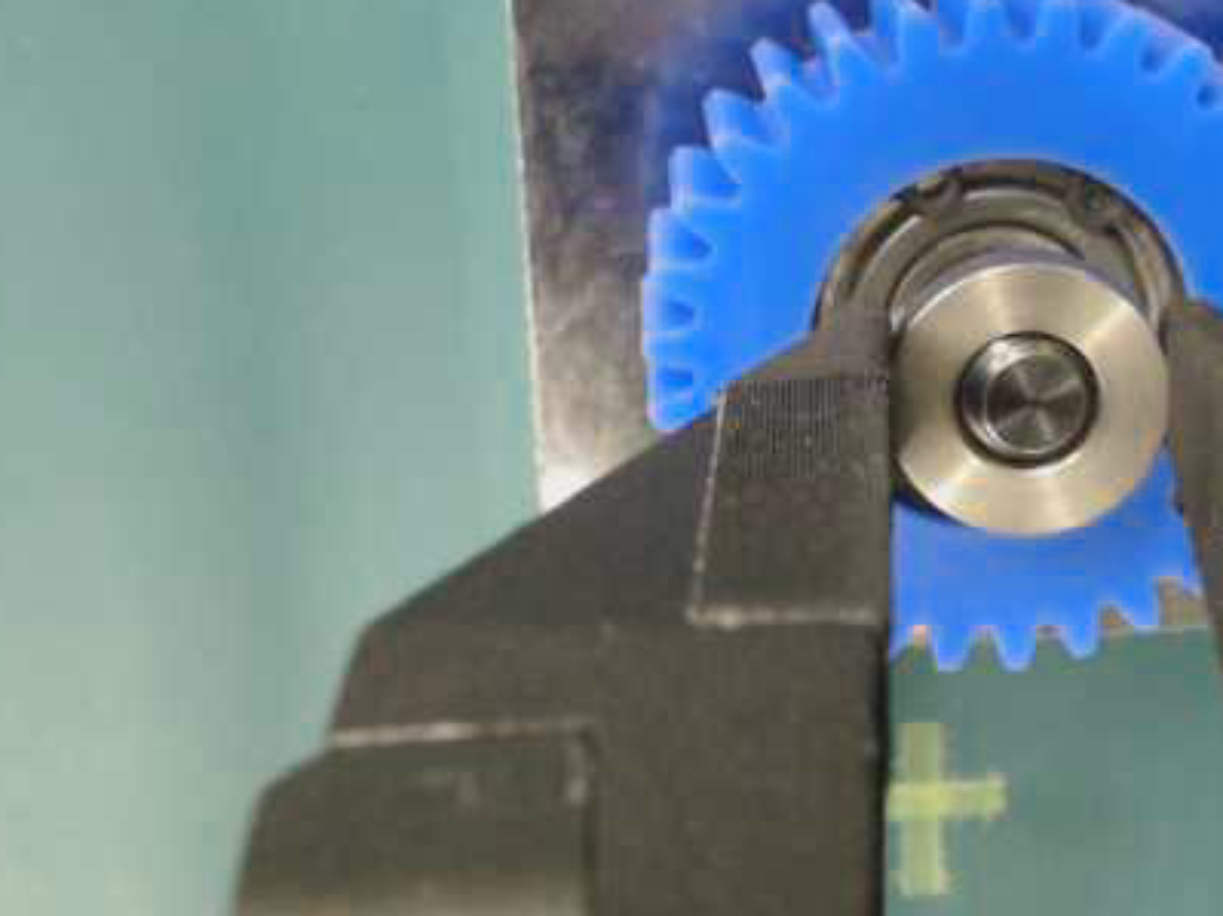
[request] Find the depth of the shaft.
A: 23.4 cm B: 16.5 cm
[reply] B
[request] Find the depth of the smaller toothed blue plastic gear.
A: 69.2 cm B: 17.7 cm C: 35.0 cm D: 136.7 cm
[reply] B
[request] Judging from the image, how far is the smaller toothed blue plastic gear at (x=777, y=206) from the shaft at (x=1031, y=399)?
A: 0.3 cm B: 3.0 cm C: 0.7 cm D: 1.4 cm
[reply] B
[request] Looking at the picture, what's the actual width of the shaft? [centimetres]
[reply] 1.2 cm
